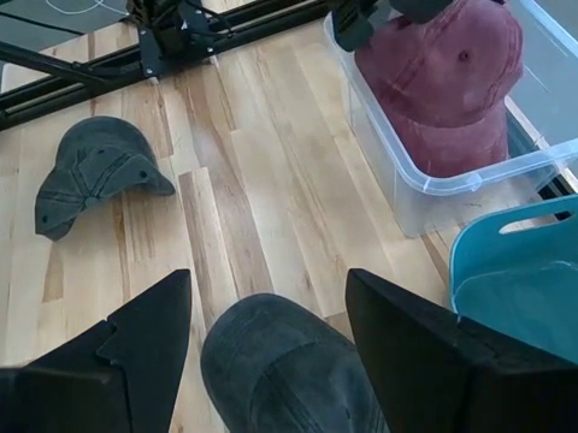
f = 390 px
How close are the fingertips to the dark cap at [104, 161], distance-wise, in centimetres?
42 cm
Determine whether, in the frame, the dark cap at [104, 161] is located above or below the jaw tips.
above
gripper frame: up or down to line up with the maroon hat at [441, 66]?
up
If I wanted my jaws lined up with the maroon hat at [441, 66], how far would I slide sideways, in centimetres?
17 cm right
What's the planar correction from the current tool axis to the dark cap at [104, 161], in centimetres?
18 cm left / 5 cm down
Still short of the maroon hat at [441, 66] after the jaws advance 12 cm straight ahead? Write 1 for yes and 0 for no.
1
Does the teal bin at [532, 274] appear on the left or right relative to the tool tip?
right
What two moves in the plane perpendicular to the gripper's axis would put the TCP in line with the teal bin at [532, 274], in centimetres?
29 cm right / 14 cm down
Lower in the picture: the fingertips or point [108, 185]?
the fingertips
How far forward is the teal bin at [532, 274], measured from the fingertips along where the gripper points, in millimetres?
256 mm
